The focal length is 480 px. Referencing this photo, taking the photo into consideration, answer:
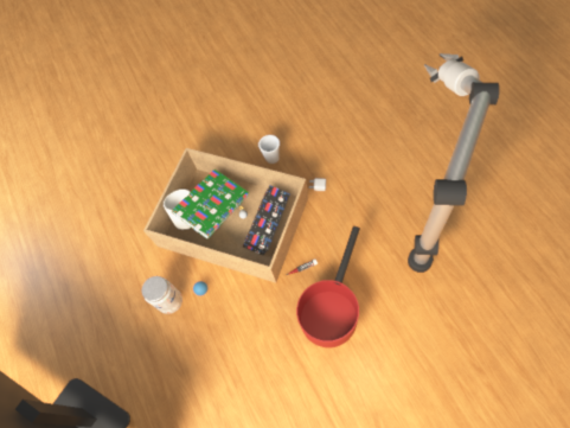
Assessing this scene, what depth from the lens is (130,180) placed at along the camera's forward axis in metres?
1.663

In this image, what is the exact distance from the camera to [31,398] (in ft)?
4.107

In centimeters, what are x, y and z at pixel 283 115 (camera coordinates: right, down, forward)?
(-0.3, -34.5, 171.3)

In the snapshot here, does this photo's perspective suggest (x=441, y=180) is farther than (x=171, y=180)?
No

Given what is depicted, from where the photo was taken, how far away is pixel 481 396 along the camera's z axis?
124.1 centimetres

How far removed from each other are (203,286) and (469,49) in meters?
1.268

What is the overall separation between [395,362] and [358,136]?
74.9 cm

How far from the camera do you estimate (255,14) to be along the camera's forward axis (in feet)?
6.381

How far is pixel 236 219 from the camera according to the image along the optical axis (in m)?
1.549

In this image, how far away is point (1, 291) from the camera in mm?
1536

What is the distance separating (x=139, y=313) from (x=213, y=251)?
306mm

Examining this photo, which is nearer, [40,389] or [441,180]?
[441,180]

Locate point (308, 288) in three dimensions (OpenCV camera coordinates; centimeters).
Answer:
(6.6, 20.7, 133.3)

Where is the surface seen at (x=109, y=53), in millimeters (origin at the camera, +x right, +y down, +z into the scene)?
(-679, -621, 1934)

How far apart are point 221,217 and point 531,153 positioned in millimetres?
1014

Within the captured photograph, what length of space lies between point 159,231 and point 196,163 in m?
0.260

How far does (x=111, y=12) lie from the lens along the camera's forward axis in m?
2.036

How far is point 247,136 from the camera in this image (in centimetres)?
169.0

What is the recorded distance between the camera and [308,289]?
134.1 centimetres

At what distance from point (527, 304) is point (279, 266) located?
71.6 cm
